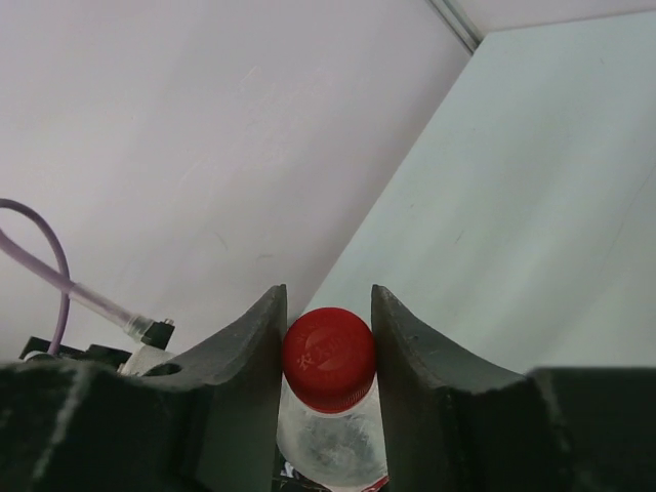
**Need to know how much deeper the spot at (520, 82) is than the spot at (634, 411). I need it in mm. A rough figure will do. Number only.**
630

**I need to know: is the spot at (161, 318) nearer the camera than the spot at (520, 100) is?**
No

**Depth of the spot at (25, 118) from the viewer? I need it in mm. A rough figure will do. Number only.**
586

